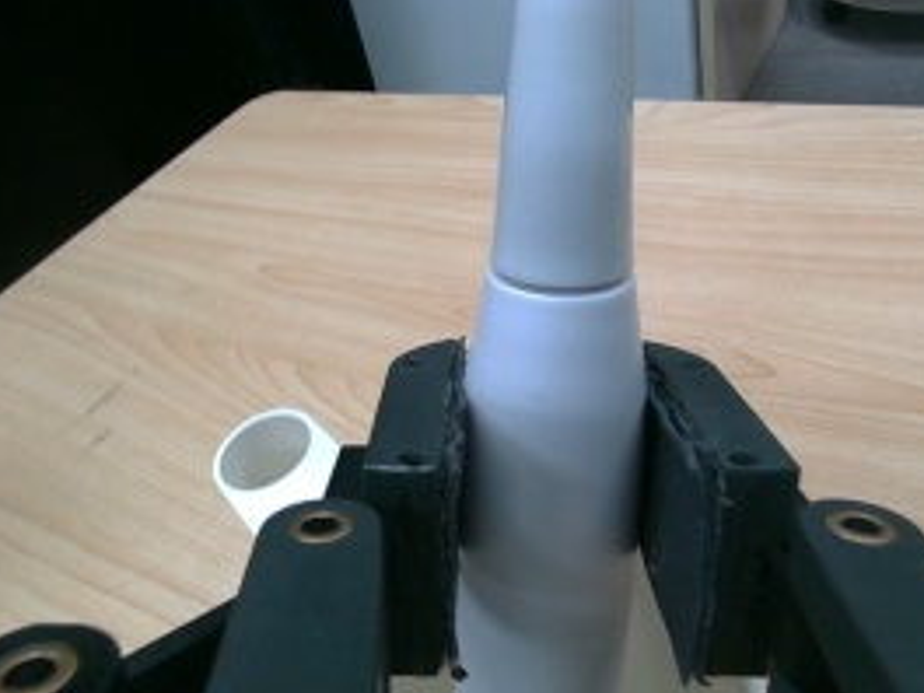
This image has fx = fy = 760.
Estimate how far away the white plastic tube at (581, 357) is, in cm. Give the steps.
True size ≈ 2.0 cm
Edge pixels: (471, 354), (642, 360)
Size in pixels = √((642 − 471)² + (360 − 354)²) = 171 px
Depth = focal length × true size ÷ size in pixels = 760 × 2.0 ÷ 171 = 8.9 cm
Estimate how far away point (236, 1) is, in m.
1.264
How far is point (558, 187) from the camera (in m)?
0.080
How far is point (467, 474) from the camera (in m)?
0.093
